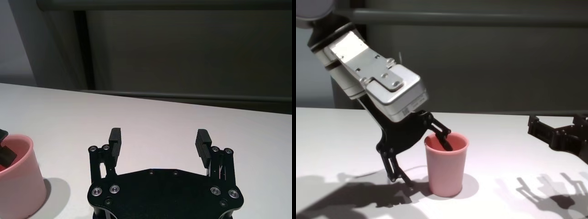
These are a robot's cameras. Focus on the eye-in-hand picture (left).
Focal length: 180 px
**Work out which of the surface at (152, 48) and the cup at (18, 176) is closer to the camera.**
I'd say the cup at (18, 176).

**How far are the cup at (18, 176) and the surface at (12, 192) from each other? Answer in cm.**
I'd say 1.8cm.

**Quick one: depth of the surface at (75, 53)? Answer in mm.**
879mm from the camera.

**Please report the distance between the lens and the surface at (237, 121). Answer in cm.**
Roughly 38.6cm from the viewpoint.

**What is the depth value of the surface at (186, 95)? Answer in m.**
Estimated at 0.771m.

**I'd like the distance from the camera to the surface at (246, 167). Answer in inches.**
It's roughly 10.9in from the lens.

